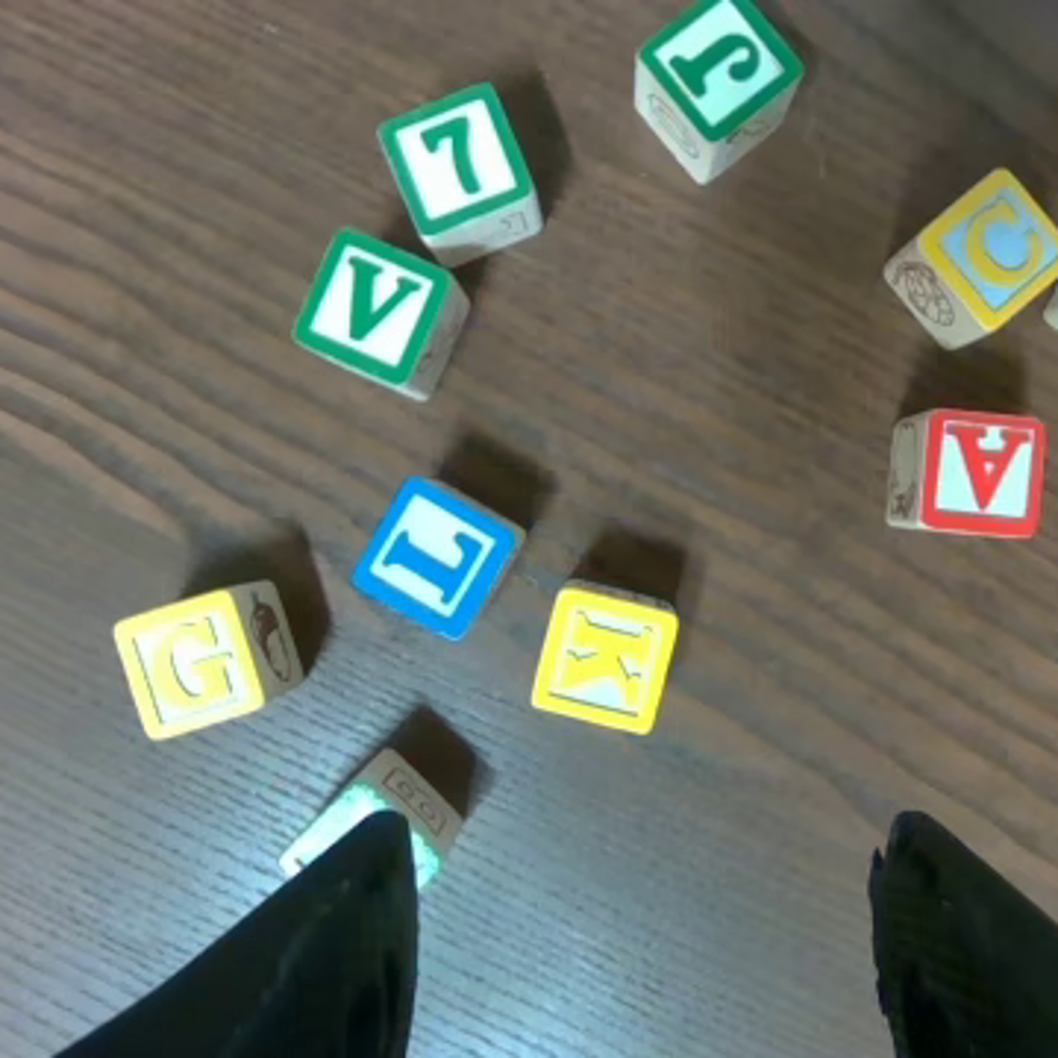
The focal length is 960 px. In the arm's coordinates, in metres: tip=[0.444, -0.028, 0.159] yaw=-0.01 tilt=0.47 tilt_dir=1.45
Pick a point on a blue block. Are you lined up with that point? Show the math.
Blue block: at (439, 553)
Spot straight below the gripper: (605, 675)
Error right in the image ~ -0.040 m
Error up in the image ~ 0.029 m
Image right, in the arm's axes = (cos(yaw), sin(yaw)) = (cos(-0.01), sin(-0.01)) = (1.000, -0.010)
Image up, in the arm's axes = (-sin(yaw), cos(yaw)) = (0.010, 1.000)
Move = error right * image right + error up * image up = -0.040 * (1.000, -0.010) + 0.029 * (0.010, 1.000) = (-0.040, 0.029) m
Goal = tip + move = (0.444, -0.028) + (-0.040, 0.029) = (0.404, 0.001) m
Distance to move = sqrt((-0.040)**2 + 0.029**2) = 0.049 m
Lined up (within 0.02 m)? 0.049 >= 0.02, so no
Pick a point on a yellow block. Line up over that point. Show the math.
Yellow block: at (609, 645)
Spot straight below the gripper: (605, 675)
Error right in the image ~ 0.001 m
Error up in the image ~ 0.007 m
Image right, in the arm's axes = (cos(yaw), sin(yaw)) = (cos(-0.01), sin(-0.01)) = (1.000, -0.010)
Image up, in the arm's axes = (-sin(yaw), cos(yaw)) = (0.010, 1.000)
Move = error right * image right + error up * image up = 0.001 * (1.000, -0.010) + 0.007 * (0.010, 1.000) = (0.001, 0.007) m
Goal = tip + move = (0.444, -0.028) + (0.001, 0.007) = (0.445, -0.021) m
Distance to move = sqrt(0.001**2 + 0.007**2) = 0.007 m
Lined up already (within 0.02 m)? 0.007 < 0.02, so yes
